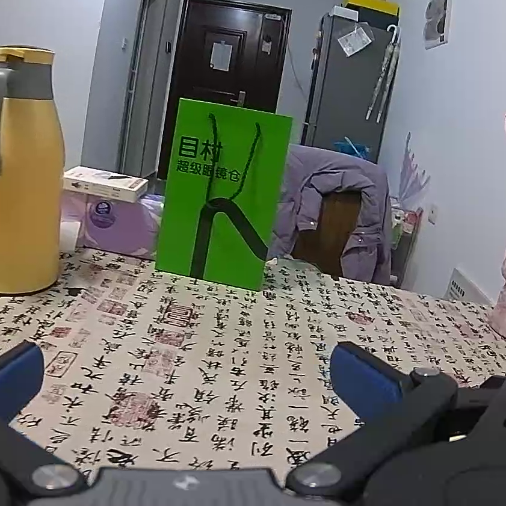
Input: If someone looks at this photo as it is, which side, left or right, should they search for the yellow thermos jug?
a) left
b) right
Output: a
Input: To tow the yellow thermos jug toward the nearer side edge of the picture, do you pull it left?
a) no
b) yes
Output: b
